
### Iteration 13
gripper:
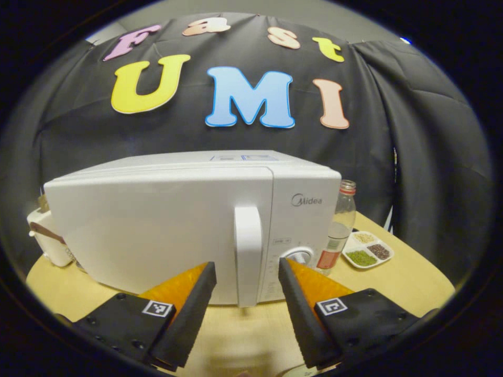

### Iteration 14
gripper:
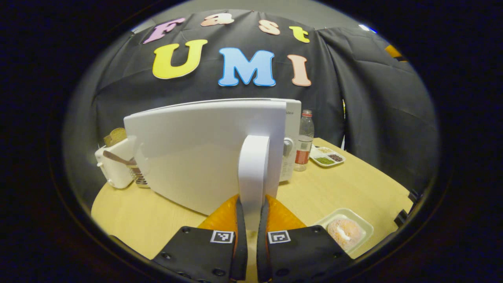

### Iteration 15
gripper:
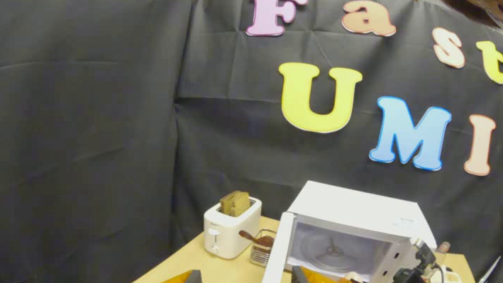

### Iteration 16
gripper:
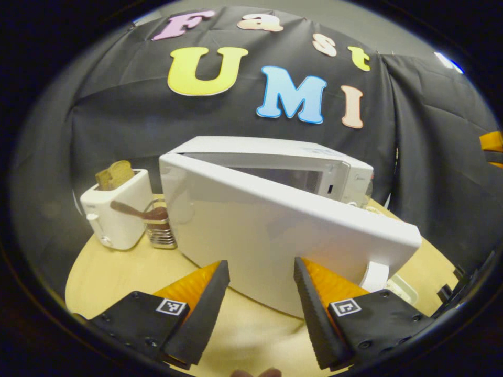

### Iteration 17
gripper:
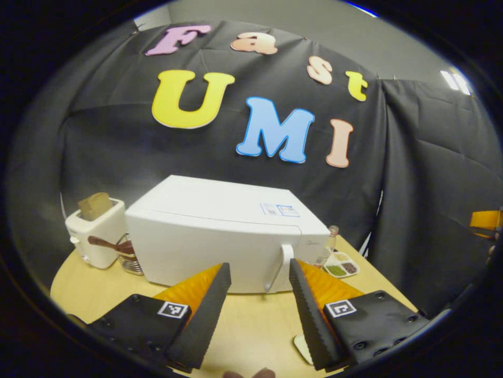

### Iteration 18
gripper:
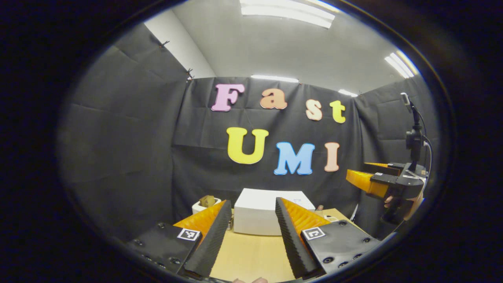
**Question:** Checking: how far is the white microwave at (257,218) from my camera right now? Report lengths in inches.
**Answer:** 22.1 inches.

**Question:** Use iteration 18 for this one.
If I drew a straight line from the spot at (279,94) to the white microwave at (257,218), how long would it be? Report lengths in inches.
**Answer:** 46.7 inches.

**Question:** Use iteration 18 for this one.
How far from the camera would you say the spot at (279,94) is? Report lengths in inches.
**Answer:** 44.7 inches.

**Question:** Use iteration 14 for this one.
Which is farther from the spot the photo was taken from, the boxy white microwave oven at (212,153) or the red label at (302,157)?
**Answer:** The red label.

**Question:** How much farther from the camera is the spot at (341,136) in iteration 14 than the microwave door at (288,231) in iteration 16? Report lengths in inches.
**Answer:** 30.3 inches.

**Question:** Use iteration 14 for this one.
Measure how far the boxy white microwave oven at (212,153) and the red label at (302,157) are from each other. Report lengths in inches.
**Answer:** 13.9 inches.

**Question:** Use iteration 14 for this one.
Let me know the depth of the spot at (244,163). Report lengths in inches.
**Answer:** 3.9 inches.

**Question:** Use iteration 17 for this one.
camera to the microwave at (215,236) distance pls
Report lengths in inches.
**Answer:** 11.3 inches.

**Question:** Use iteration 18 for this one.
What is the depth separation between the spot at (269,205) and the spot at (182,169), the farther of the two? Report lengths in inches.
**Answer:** 13.7 inches.

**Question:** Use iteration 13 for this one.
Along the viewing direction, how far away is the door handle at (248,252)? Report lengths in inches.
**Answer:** 5.3 inches.

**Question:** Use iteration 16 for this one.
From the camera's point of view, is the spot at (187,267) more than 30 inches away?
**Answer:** No.

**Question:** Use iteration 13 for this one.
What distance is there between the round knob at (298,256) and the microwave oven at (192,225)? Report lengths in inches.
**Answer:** 4.9 inches.

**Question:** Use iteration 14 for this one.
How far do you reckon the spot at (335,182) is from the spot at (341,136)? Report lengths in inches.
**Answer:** 31.0 inches.

